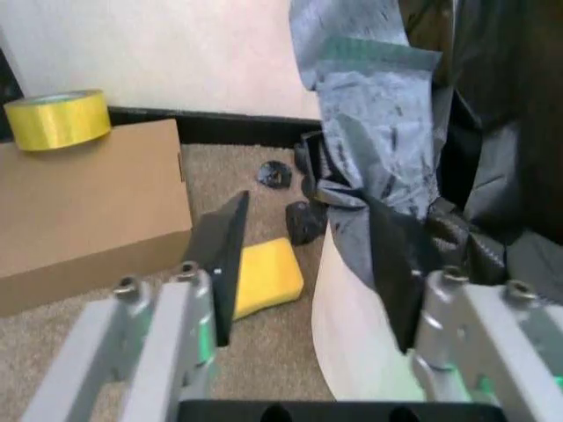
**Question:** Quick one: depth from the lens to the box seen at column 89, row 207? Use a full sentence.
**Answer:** The box seen at column 89, row 207 is at a depth of 34.4 cm.

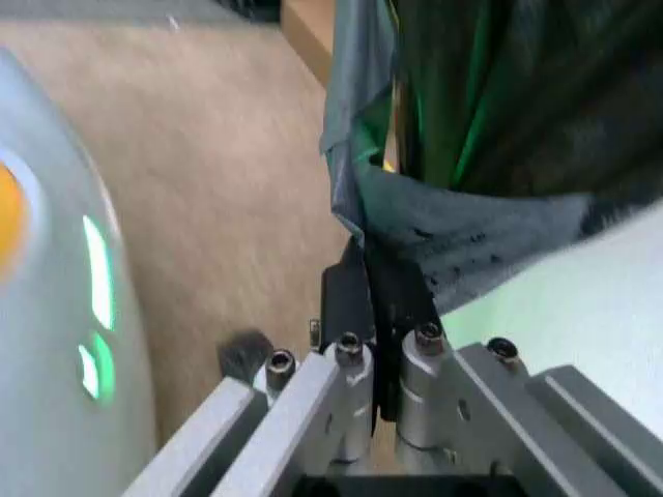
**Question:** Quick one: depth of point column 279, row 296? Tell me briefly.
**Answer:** Point column 279, row 296 is at a depth of 42.0 cm.

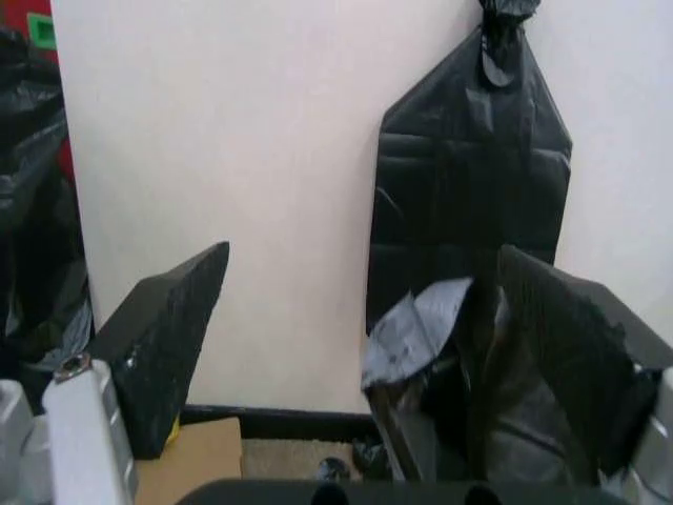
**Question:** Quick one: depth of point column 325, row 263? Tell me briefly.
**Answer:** Point column 325, row 263 is at a depth of 54.1 cm.

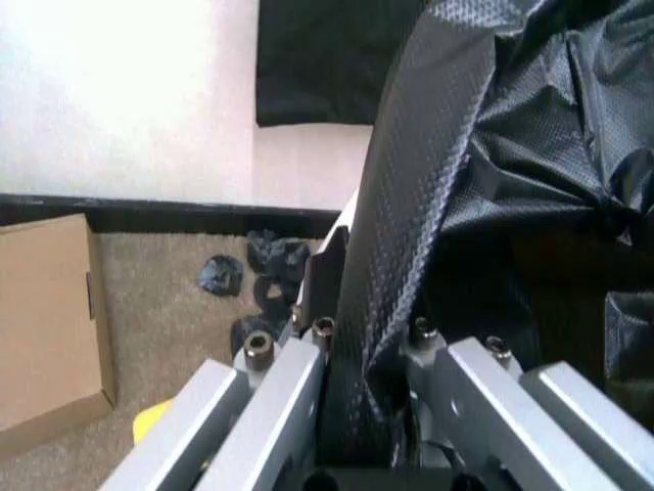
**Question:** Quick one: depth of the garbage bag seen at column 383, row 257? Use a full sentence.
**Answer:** The garbage bag seen at column 383, row 257 is at a depth of 8.5 cm.

